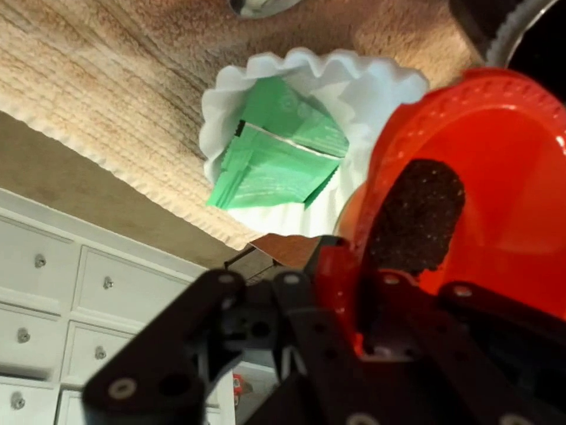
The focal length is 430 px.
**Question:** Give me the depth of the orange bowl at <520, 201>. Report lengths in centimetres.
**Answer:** 19.1 cm

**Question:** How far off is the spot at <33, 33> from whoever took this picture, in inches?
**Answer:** 8.4 in

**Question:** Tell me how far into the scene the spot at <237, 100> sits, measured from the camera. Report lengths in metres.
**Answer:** 0.244 m

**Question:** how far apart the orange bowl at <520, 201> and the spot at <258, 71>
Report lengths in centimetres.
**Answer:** 13.4 cm

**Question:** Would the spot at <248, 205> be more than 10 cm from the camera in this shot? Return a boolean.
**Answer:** true

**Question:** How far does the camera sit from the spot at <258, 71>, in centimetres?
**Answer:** 21.8 cm

